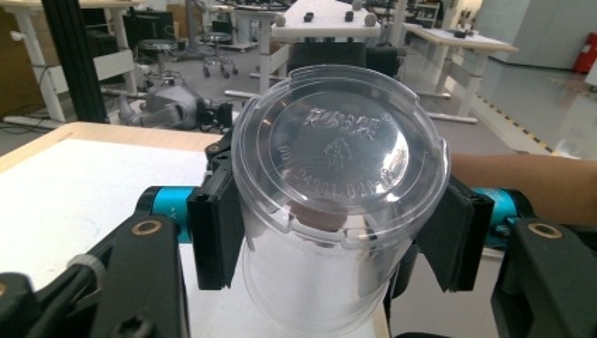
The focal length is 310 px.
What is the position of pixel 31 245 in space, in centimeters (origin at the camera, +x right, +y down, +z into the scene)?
(-28.4, 8.2, 32.2)

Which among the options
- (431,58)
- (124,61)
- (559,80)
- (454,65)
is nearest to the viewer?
(124,61)

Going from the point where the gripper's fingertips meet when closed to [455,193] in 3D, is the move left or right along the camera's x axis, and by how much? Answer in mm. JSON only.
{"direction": "right", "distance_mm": 33}

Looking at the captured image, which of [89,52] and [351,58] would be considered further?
[89,52]

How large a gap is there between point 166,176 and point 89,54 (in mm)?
1029

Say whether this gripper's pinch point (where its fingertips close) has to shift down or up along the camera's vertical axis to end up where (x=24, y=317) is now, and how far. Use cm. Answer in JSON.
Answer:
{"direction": "down", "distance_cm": 1.7}

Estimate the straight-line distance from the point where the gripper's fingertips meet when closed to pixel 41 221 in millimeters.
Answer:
397

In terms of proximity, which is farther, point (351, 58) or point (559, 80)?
point (559, 80)

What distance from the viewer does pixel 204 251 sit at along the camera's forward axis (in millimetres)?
79

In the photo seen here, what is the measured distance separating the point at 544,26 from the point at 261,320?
5.846 m

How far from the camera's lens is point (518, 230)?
0.067 metres

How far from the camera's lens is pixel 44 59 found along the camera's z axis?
1.743 m

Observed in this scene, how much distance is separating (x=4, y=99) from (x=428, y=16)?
4136mm

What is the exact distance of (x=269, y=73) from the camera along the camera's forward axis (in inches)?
105.78

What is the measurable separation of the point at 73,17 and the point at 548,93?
4901 mm

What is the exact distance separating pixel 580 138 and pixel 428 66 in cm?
173.3

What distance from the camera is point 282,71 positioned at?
132.05 inches

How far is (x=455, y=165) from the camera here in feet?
0.954

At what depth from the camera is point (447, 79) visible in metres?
3.414

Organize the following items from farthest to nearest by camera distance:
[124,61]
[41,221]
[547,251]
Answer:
1. [124,61]
2. [41,221]
3. [547,251]

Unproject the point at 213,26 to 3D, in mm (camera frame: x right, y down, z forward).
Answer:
(-1213, -2029, 4316)

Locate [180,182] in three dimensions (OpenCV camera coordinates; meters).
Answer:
(-0.173, 0.020, 0.449)

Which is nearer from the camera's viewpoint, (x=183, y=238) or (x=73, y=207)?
(x=183, y=238)

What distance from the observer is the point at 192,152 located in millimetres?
531

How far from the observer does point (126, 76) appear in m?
2.525

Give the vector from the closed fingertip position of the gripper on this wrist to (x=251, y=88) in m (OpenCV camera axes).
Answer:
(-0.480, -0.810, 2.912)

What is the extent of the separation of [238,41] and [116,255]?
194.35 inches
